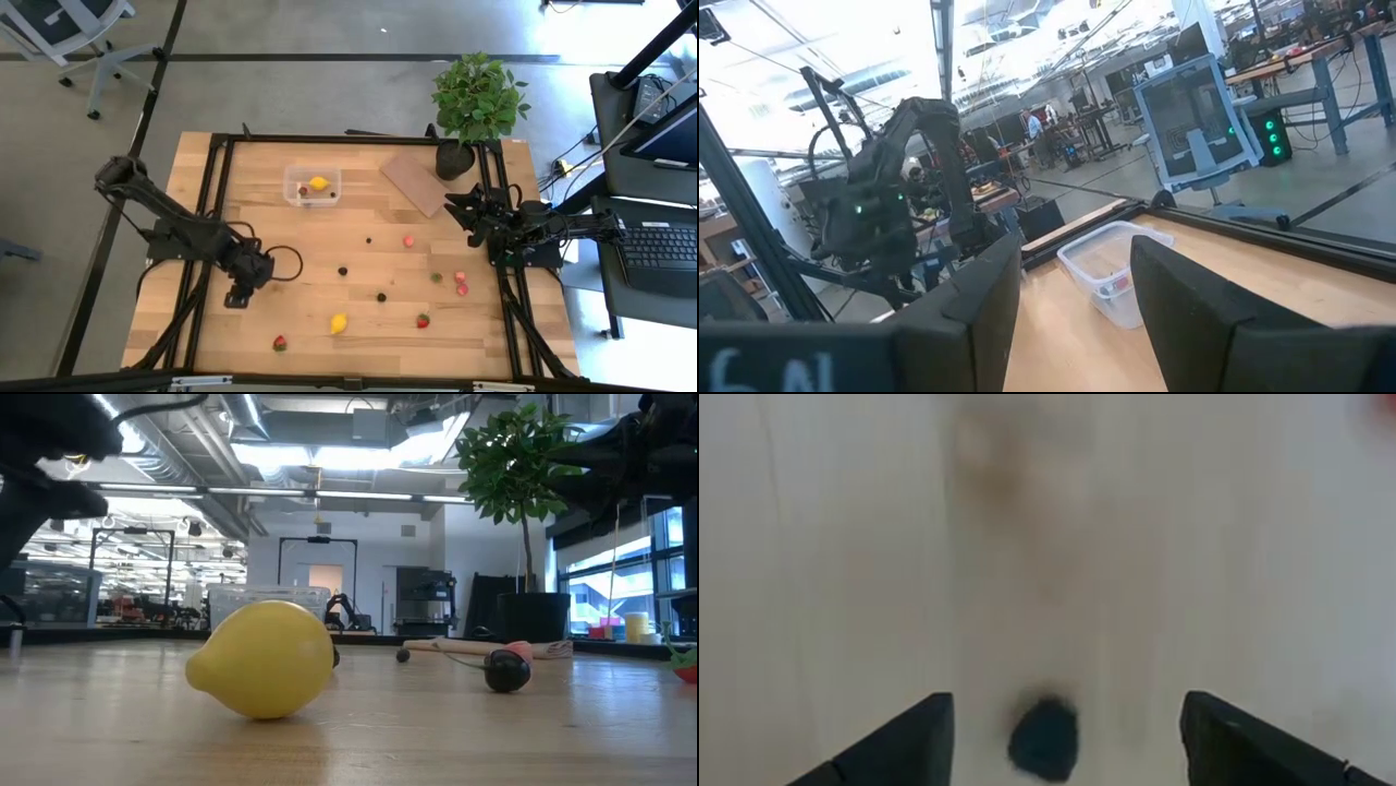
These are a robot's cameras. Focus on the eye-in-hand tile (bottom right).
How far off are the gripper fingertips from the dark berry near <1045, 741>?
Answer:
75 mm
